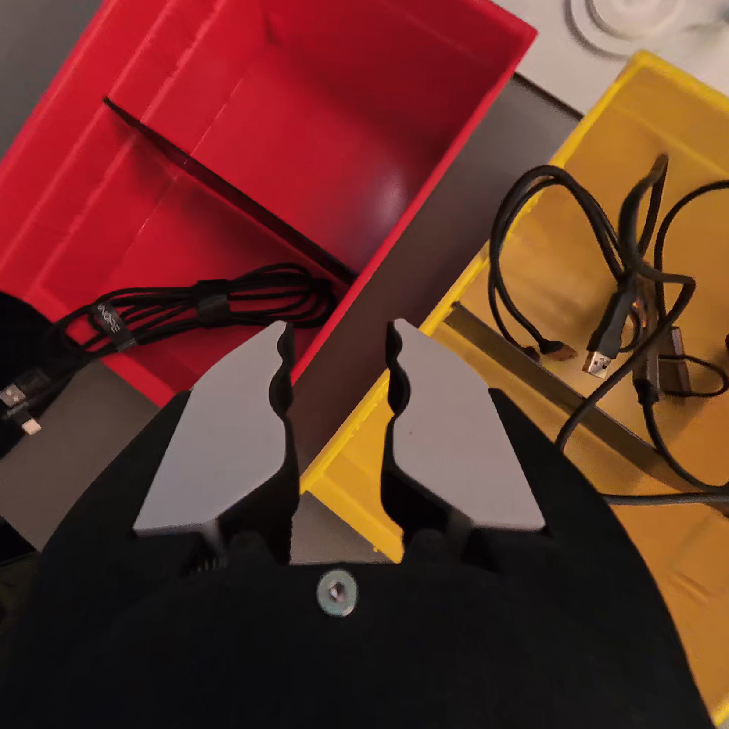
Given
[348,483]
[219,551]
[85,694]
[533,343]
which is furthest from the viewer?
[533,343]

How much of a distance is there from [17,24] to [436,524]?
515 mm

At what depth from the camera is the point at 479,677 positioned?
0.150 feet

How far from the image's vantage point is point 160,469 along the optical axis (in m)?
0.071

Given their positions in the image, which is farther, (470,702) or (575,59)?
(575,59)

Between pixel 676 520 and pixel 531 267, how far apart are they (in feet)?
0.624

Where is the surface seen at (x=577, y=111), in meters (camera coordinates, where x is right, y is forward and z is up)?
(0.158, 0.265, 0.190)

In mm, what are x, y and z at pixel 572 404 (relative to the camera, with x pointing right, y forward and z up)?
(128, 231, -24)

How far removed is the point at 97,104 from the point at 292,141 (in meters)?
0.132

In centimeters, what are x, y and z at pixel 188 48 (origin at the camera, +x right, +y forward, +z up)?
(-12.3, 22.6, 22.0)

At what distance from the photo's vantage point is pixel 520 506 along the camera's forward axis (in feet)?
0.228

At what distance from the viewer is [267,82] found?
0.900 feet

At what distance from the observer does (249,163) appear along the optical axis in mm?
278

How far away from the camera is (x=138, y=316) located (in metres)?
0.238

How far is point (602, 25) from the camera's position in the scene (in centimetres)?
25.6

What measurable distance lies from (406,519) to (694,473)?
0.897ft

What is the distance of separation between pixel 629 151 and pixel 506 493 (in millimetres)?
241

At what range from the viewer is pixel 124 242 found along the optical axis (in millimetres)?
276

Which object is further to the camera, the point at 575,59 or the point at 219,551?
the point at 575,59

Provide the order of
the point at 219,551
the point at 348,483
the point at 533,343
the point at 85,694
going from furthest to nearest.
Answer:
the point at 533,343 > the point at 348,483 > the point at 219,551 > the point at 85,694

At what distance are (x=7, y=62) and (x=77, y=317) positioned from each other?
0.270 meters

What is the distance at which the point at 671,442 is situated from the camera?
10.72 inches

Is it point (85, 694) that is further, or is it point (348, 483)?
point (348, 483)
